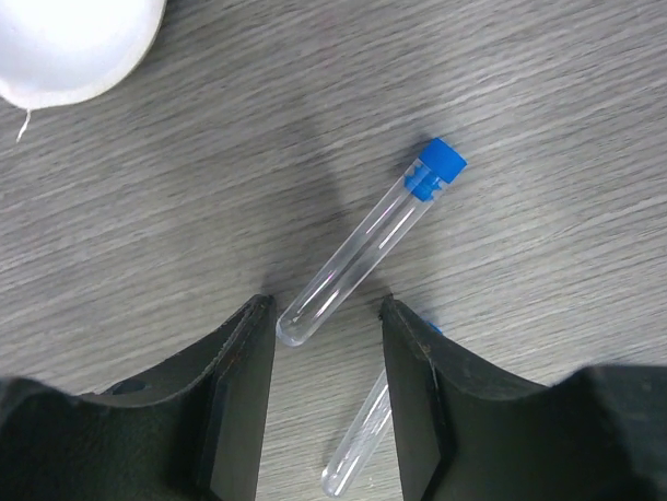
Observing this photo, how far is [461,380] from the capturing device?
0.077 m

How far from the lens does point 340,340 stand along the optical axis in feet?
0.515

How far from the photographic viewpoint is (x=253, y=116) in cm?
13.1

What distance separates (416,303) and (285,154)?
0.068 m

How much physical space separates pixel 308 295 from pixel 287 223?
0.087 feet

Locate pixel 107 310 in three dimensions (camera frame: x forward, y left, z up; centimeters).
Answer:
(15.5, 8.2, -2.2)

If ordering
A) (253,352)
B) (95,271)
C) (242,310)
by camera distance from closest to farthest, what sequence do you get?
(253,352) → (242,310) → (95,271)

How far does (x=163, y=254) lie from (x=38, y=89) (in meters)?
0.059

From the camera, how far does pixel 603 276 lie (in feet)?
0.478

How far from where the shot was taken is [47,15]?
0.369 feet

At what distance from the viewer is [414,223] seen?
0.141m

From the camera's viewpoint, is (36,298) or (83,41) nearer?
(83,41)

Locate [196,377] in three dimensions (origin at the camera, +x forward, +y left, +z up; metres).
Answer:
(0.078, 0.025, -0.023)

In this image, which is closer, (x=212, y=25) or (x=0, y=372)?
(x=212, y=25)

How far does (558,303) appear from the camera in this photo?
0.150 metres

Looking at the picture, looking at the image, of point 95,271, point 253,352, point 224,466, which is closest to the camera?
point 224,466

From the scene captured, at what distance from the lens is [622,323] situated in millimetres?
152

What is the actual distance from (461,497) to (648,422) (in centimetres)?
4.4

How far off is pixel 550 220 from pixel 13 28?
164 millimetres

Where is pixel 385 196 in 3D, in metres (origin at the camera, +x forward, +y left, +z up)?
(0.138, -0.017, 0.017)

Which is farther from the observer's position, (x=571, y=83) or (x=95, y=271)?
(x=95, y=271)

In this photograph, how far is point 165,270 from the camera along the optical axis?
15.0cm

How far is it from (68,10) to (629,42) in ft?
0.505
